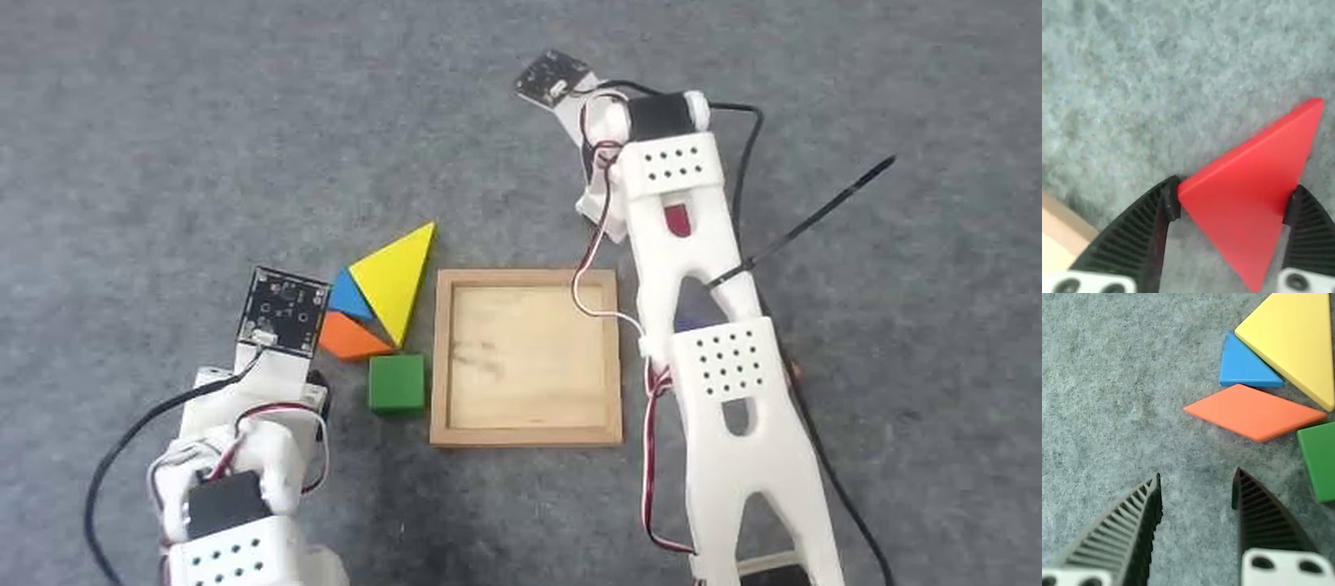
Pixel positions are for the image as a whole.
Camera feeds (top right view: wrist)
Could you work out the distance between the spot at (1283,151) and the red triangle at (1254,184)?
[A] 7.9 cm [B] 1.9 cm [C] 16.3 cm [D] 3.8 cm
[B]
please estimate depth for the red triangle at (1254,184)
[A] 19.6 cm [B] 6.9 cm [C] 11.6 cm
[C]
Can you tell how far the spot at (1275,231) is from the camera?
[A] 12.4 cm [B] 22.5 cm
[A]
